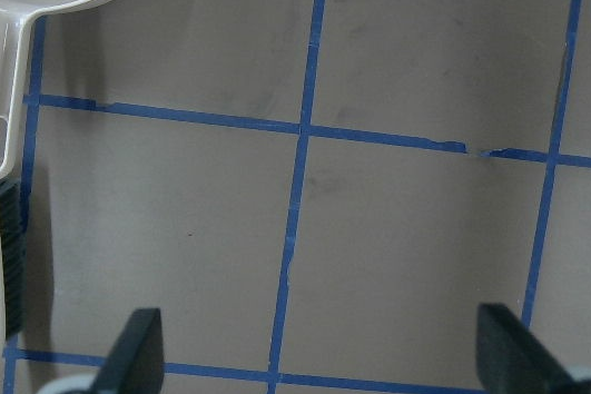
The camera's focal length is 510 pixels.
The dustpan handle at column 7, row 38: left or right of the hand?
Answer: Going by the photo, left.
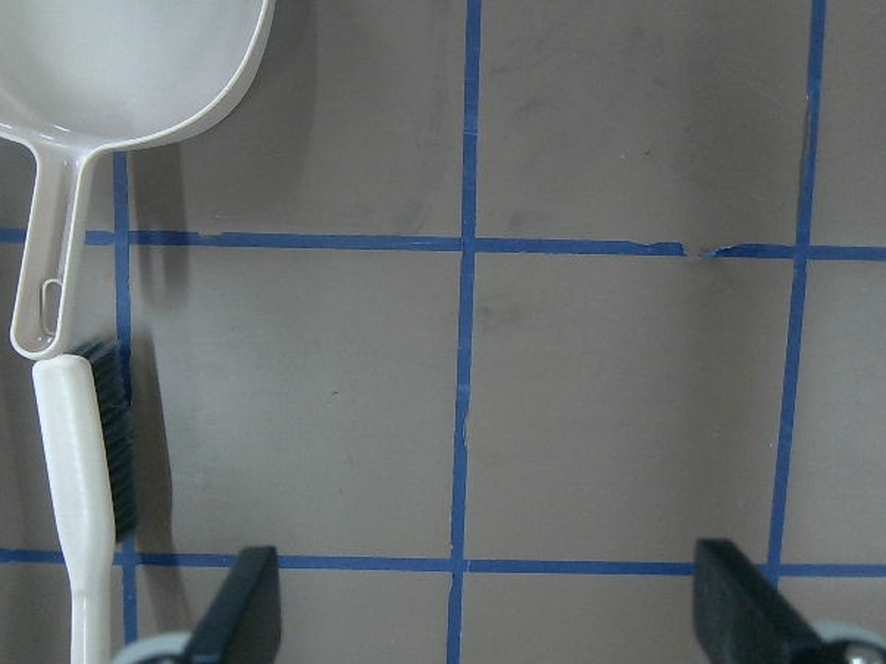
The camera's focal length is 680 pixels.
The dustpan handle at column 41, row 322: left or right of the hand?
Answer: Going by the photo, left.
